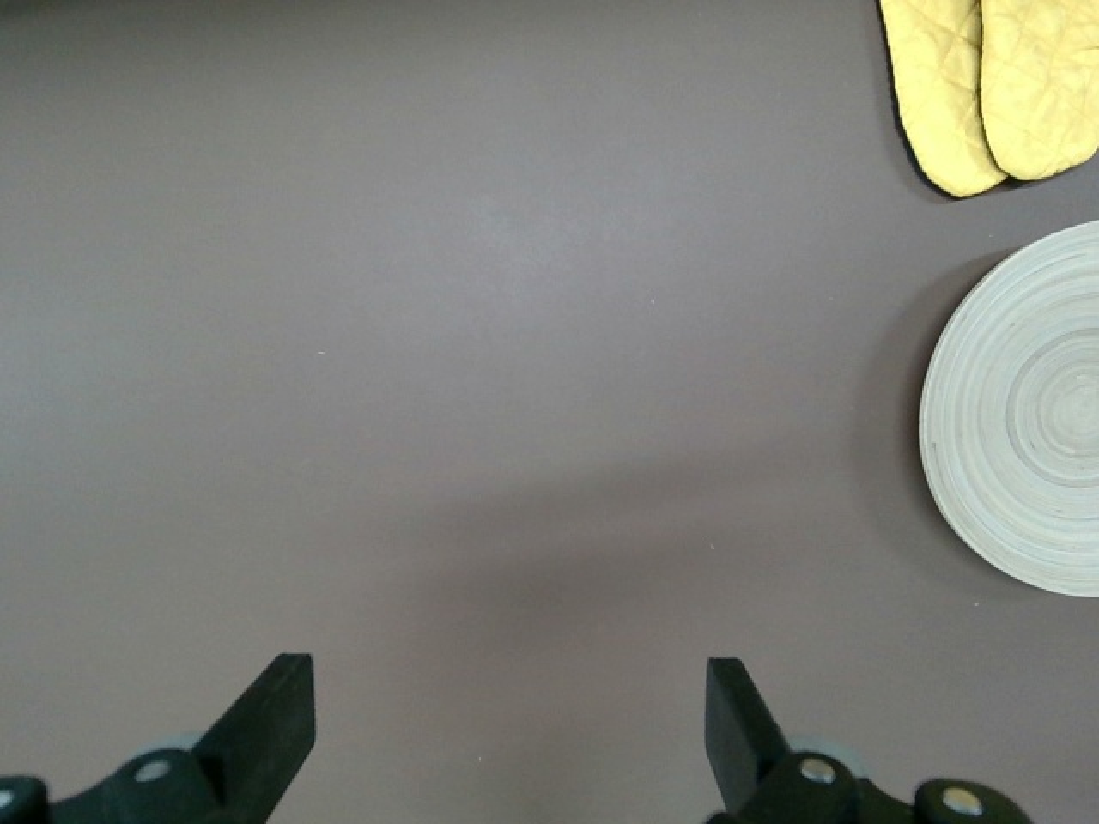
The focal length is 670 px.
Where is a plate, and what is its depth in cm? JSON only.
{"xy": [1008, 404], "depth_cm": 53.8}
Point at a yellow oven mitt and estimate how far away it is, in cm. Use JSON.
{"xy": [933, 35], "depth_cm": 50.7}
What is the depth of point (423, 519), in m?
0.57
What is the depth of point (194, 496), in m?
0.57
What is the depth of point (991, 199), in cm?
53.6
